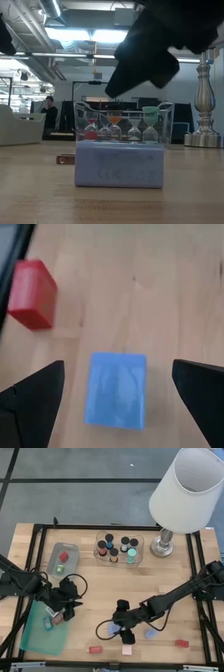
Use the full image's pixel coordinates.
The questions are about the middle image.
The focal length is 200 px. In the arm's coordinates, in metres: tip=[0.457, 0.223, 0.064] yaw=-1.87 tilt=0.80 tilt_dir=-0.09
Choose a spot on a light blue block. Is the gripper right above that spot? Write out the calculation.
Light blue block: pixel (115, 389)
Going straight down, the gripper lands at: (129, 384)
Offset right in the image ≈ -0.010 m
Offset up in the image ≈ -0.002 m
Image right, in the arm's axes = (cos(yaw), sin(yaw)) = (cos(-1.87), sin(-1.87)) = (-0.295, -0.956)
Image up, in the arm's axes = (-sin(yaw), cos(yaw)) = (0.956, -0.295)
Move = offset right × image right + offset up × image up = -0.010 × (-0.295, -0.956) + (-0.002) × (0.956, -0.295) = (0.001, 0.010) m
New position = tip + move = (0.457, 0.223) + (0.001, 0.010) = (0.458, 0.233) m
Length of the move = √(0.001² + 0.010²) = 0.010 m
Lined up (within 0.02 m)? 0.010 < 0.02, so yes
